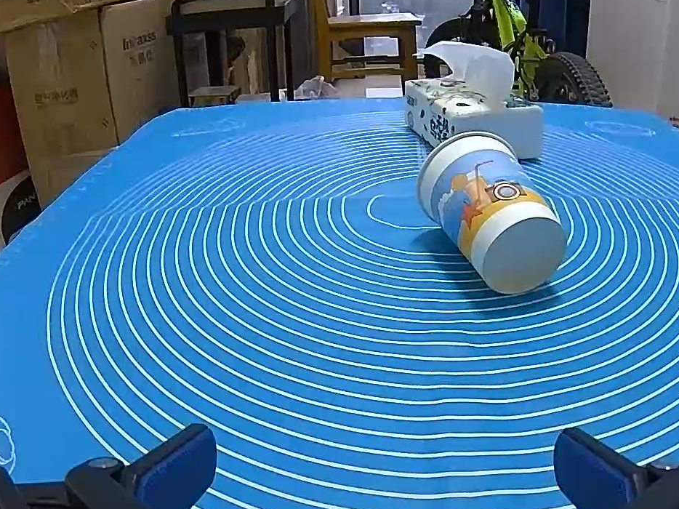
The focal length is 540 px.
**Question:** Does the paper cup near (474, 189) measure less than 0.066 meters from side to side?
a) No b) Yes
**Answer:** b

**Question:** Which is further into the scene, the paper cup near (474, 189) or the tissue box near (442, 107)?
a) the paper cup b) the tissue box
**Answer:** b

